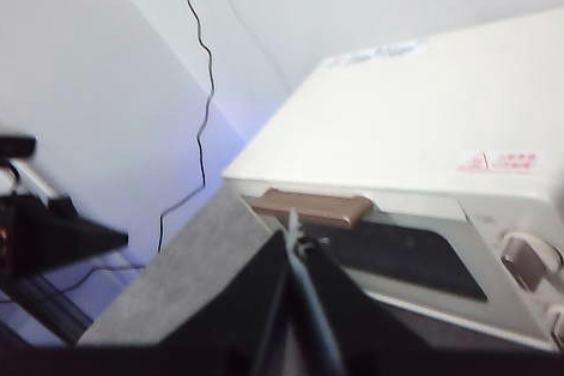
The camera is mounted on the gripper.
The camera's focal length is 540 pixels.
<question>Along the approach axis only, how far from the fingertips to the oven at pixel column 465, row 177? Tell me briefly.</question>
<answer>Estimated 7.5 inches.</answer>
<question>The oven at pixel column 465, row 177, left or right of the fingertips, and how much? Tell me briefly.</question>
<answer>Approximately 4.2 inches to the right.</answer>
